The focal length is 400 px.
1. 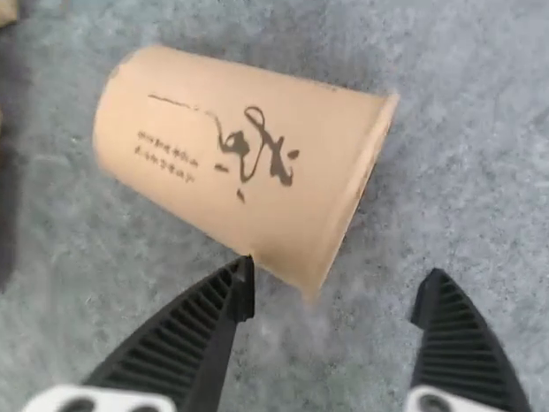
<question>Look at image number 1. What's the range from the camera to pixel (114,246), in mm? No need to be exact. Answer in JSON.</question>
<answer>{"answer_mm": 182}</answer>
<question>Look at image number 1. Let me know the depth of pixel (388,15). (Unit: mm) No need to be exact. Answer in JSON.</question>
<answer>{"answer_mm": 177}</answer>
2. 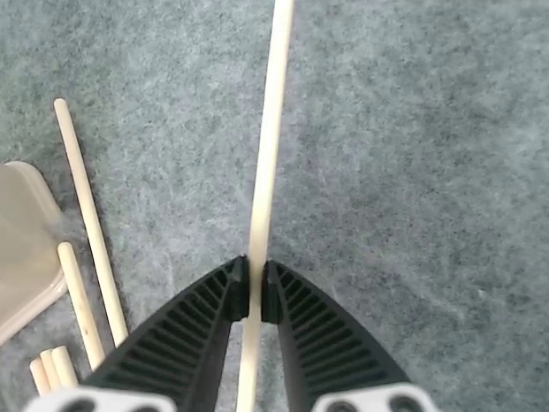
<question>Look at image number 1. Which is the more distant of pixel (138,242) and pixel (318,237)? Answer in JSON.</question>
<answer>{"answer": "pixel (138,242)"}</answer>
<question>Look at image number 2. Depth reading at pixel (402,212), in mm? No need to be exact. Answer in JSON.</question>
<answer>{"answer_mm": 146}</answer>
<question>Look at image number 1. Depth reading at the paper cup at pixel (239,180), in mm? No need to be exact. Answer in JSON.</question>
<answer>{"answer_mm": 112}</answer>
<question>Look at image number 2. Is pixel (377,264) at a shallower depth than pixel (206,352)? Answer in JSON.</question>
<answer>{"answer": false}</answer>
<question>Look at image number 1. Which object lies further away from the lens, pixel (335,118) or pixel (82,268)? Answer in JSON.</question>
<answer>{"answer": "pixel (82,268)"}</answer>
